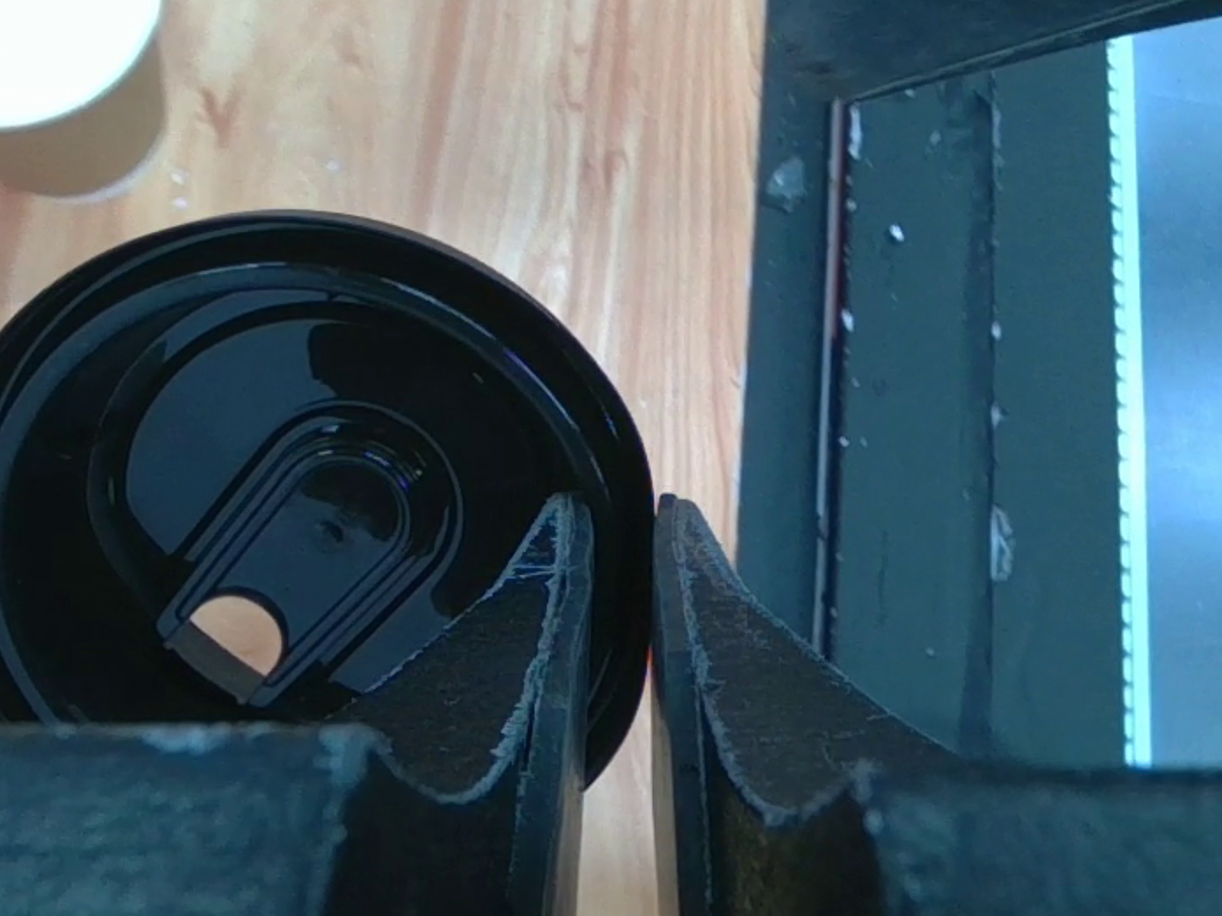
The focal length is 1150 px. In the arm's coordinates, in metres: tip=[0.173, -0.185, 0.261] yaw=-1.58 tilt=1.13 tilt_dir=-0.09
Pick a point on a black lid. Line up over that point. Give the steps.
Black lid: at (283, 412)
Where the gripper would land: (498, 626)
Error right in the image ≈ -0.047 m
Error up in the image ≈ 0.019 m
Image right, in the arm's axes = (cos(yaw), sin(yaw)) = (cos(-1.58), sin(-1.58)) = (-0.009, -1.000)
Image up, in the arm's axes = (-sin(yaw), cos(yaw)) = (1.000, -0.009)
Move = error right × image right + error up × image up = -0.047 × (-0.009, -1.000) + 0.019 × (1.000, -0.009) = (0.019, 0.047) m
Target = tip + move = (0.173, -0.185) + (0.019, 0.047) = (0.192, -0.138) m
Length of the move = √(0.019² + 0.047²) = 0.051 m
Already lined up (within 0.02 m)? 0.051 ≥ 0.02, so no
